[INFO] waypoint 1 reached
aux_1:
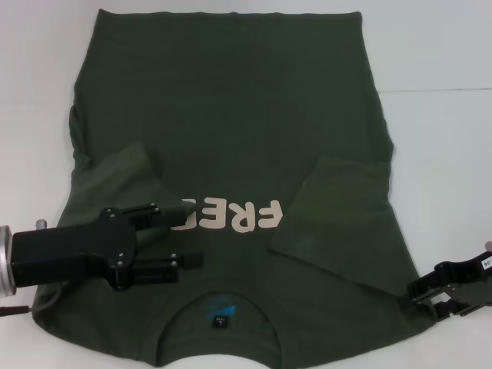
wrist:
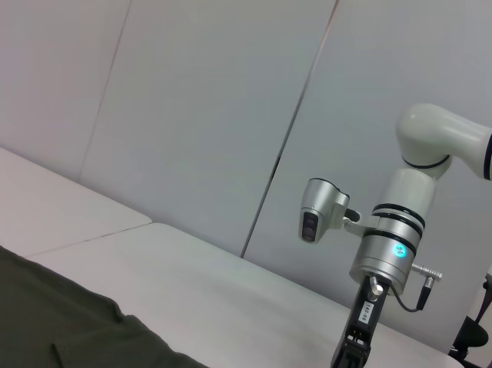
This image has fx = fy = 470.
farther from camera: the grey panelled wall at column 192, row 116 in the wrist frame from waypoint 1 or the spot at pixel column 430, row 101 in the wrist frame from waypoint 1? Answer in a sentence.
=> Between the grey panelled wall at column 192, row 116 in the wrist frame from waypoint 1 and the spot at pixel column 430, row 101 in the wrist frame from waypoint 1, the greater distance from the camera belongs to the grey panelled wall at column 192, row 116 in the wrist frame from waypoint 1.
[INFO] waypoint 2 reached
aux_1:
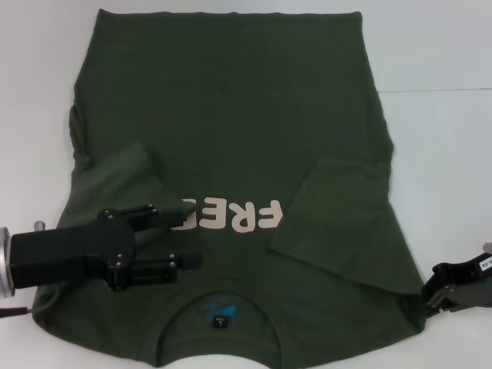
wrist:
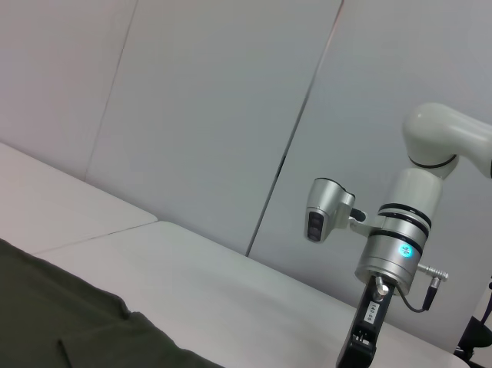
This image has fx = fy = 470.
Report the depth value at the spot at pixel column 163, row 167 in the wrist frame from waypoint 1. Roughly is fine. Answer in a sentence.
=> The distance between the lens and the spot at pixel column 163, row 167 in the wrist frame from waypoint 1 is 93 cm.
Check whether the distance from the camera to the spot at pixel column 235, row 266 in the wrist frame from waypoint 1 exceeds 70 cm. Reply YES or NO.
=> YES
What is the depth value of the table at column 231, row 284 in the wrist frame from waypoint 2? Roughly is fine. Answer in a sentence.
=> The camera's distance to the table at column 231, row 284 in the wrist frame from waypoint 2 comes out to 73 cm.
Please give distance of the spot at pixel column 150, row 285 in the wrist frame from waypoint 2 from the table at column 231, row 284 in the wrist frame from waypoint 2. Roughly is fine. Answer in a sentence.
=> The real-world distance between the spot at pixel column 150, row 285 in the wrist frame from waypoint 2 and the table at column 231, row 284 in the wrist frame from waypoint 2 is approximately 15 cm.
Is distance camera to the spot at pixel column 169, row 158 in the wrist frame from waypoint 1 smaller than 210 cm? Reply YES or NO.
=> YES
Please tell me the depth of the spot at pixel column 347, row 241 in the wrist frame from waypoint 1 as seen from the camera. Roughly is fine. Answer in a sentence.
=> Measured from the camera, the spot at pixel column 347, row 241 in the wrist frame from waypoint 1 is 84 cm away.
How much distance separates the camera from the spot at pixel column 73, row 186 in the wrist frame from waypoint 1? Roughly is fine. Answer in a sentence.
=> Relative to the camera, the spot at pixel column 73, row 186 in the wrist frame from waypoint 1 sits at a depth of 95 cm.
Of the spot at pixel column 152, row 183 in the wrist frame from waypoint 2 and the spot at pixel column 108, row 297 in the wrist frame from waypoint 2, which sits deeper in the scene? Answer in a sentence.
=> Of the spot at pixel column 152, row 183 in the wrist frame from waypoint 2 and the spot at pixel column 108, row 297 in the wrist frame from waypoint 2, the one sitting further away is the spot at pixel column 152, row 183 in the wrist frame from waypoint 2.
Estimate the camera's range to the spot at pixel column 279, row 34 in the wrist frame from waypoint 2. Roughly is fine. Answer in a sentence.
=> The spot at pixel column 279, row 34 in the wrist frame from waypoint 2 has a depth from the camera of 84 cm.
